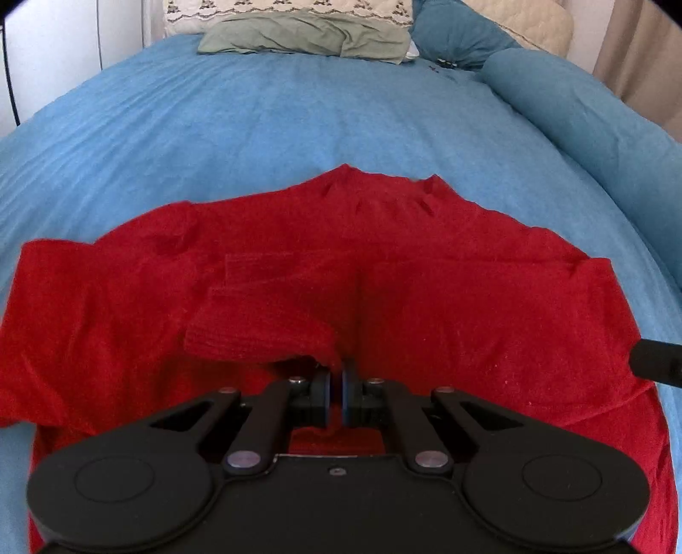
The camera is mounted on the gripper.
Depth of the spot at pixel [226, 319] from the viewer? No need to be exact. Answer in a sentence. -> The image puts the spot at pixel [226, 319] at a depth of 0.15 meters.
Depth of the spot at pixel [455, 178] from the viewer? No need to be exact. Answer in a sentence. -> The image puts the spot at pixel [455, 178] at a depth of 0.32 meters.
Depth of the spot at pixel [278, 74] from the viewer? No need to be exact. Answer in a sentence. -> The image puts the spot at pixel [278, 74] at a depth of 0.51 meters.
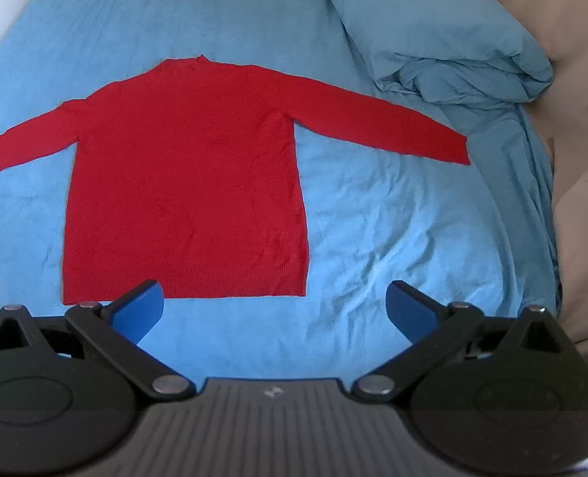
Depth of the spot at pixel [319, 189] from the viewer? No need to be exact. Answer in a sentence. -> The image puts the spot at pixel [319, 189] at a depth of 0.66 meters.
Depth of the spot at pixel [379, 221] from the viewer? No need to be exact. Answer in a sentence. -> The image puts the spot at pixel [379, 221] at a depth of 0.64 meters.
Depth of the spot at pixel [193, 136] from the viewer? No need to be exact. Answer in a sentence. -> The image puts the spot at pixel [193, 136] at a depth of 0.68 meters.
